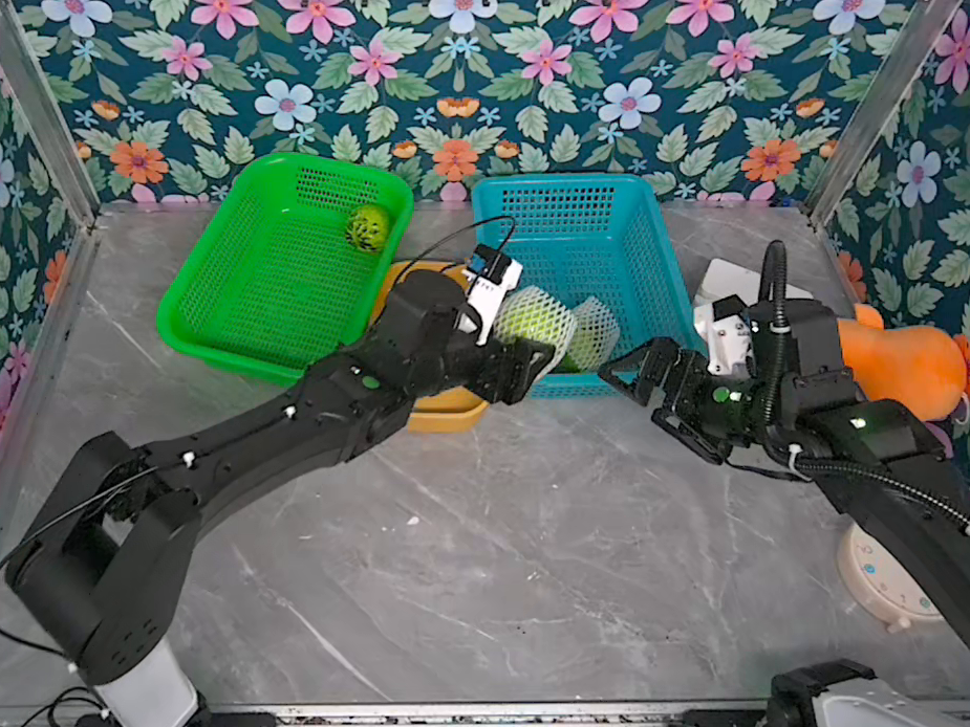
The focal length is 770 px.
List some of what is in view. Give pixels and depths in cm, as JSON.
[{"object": "dark speckled custard apple", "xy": [366, 229], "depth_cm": 111.1}]
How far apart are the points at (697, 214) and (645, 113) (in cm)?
20.3
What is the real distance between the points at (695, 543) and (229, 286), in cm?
70.1
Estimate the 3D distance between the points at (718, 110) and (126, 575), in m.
1.010
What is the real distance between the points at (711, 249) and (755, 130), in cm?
19.0
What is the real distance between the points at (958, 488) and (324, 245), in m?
0.846
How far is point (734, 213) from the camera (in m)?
1.240
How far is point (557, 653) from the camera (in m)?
0.817
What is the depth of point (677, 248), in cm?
117.1
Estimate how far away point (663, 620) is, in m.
0.839
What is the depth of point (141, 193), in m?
1.245
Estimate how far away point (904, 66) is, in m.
1.035
